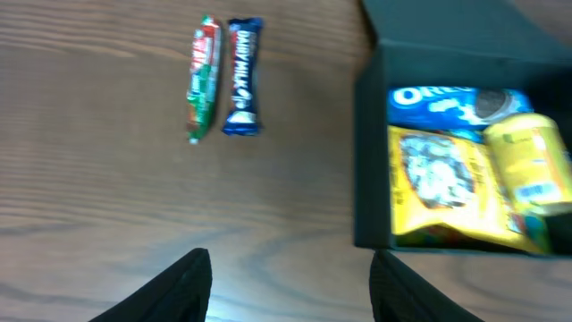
Operator: To crop the yellow packet seen at x=445, y=189 out of the photo while keeping the blue Oreo pack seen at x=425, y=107, which edge should you trim from: bottom or top?
Robot: bottom
Operator: To approach the blue Oreo pack from its side facing away from the gripper, should you come in from the right or left, in the camera's view?
Robot: right
Operator: With pixel rows counted downward from the top edge, which has the smaller row number, the yellow packet seen at x=445, y=189 or the blue Oreo pack?
Robot: the blue Oreo pack
